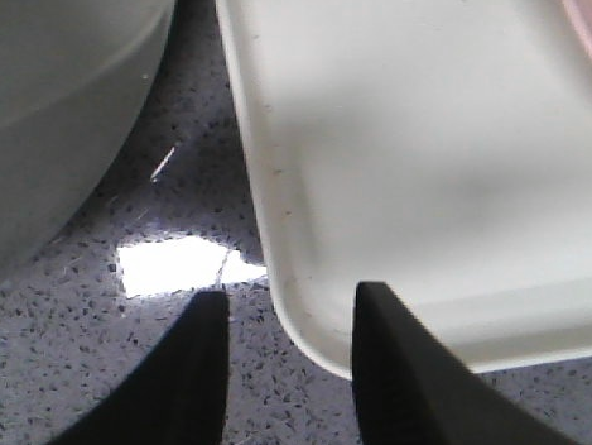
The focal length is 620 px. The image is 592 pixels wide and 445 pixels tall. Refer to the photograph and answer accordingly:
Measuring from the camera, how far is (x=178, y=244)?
0.19m

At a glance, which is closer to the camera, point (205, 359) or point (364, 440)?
point (205, 359)

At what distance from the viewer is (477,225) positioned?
0.19 metres

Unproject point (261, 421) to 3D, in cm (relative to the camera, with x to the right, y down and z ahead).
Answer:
(-1.1, 6.3, 20.4)

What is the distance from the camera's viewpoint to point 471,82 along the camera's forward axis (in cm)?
18.0

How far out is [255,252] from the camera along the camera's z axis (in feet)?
0.64

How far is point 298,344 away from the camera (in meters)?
0.18

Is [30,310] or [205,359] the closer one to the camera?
[205,359]

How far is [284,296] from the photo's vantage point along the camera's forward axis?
0.609 ft

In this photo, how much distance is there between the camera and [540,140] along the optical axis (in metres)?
0.18

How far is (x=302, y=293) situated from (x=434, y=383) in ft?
0.35

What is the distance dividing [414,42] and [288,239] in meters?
0.07

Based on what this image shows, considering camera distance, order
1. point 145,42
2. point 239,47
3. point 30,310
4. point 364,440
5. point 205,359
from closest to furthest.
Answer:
point 205,359 → point 364,440 → point 145,42 → point 239,47 → point 30,310

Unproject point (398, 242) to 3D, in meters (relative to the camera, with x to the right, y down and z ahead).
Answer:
(0.031, 0.006, 0.190)

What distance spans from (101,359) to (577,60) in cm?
17.1

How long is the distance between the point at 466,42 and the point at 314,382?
113 millimetres

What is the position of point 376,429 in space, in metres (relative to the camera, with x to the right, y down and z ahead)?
(0.013, 0.033, 0.102)

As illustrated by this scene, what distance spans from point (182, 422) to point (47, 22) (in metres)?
0.11

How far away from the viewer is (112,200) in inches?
7.58

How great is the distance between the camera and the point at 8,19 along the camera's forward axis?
0.14 metres

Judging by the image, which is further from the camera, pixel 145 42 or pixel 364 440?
pixel 145 42

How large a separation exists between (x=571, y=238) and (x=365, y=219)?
60 mm

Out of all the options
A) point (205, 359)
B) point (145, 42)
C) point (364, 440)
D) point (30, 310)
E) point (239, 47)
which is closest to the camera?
point (205, 359)
